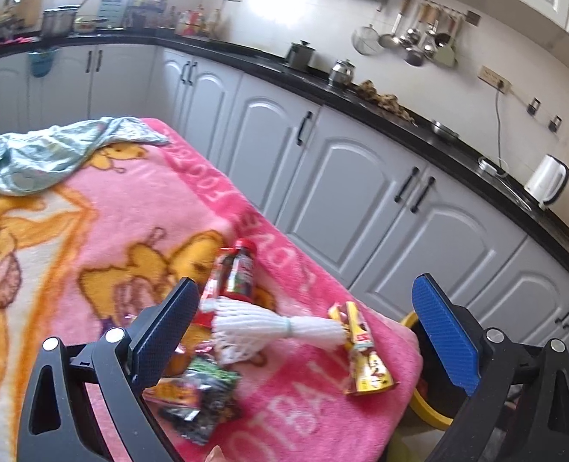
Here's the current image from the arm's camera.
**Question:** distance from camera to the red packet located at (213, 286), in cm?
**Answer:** 28.1 centimeters.

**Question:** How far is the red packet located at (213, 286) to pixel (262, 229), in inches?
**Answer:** 6.0 inches.

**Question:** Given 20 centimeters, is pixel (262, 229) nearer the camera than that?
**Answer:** No.

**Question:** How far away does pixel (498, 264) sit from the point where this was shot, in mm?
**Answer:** 618 millimeters.

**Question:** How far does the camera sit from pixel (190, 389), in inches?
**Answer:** 6.8 inches.

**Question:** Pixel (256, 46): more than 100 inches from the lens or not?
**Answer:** No.

